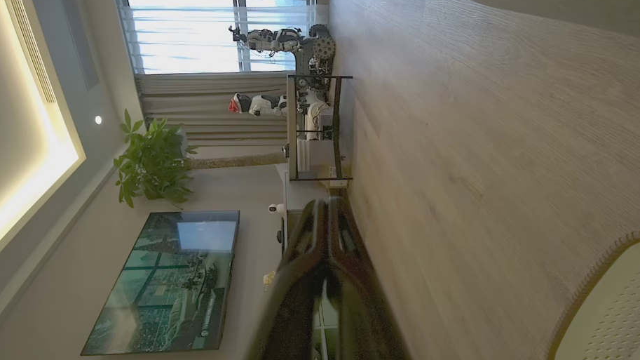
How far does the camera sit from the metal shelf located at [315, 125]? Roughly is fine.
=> ~306 cm.
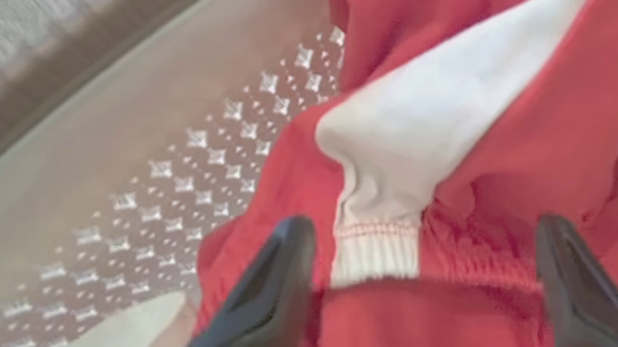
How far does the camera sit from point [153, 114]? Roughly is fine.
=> ~14 cm.
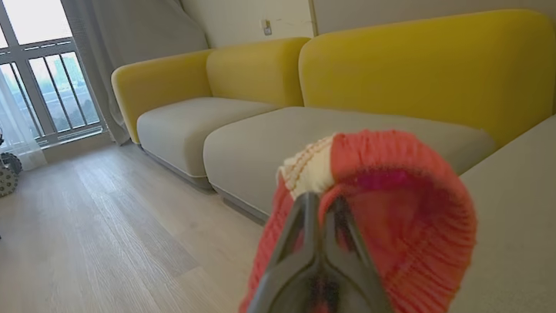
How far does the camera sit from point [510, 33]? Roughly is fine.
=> ~107 cm.
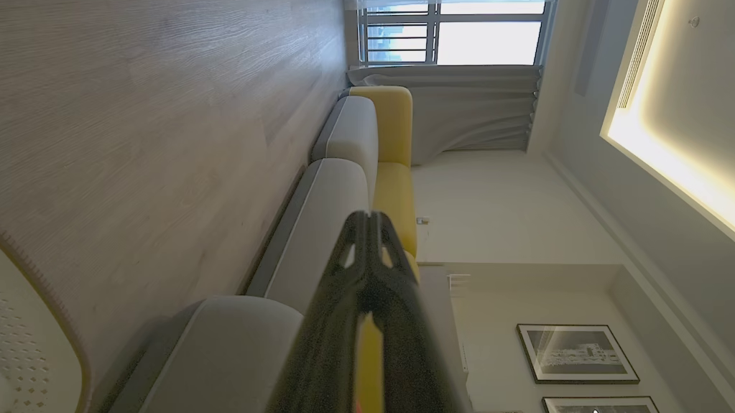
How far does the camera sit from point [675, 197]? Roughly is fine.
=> ~250 cm.
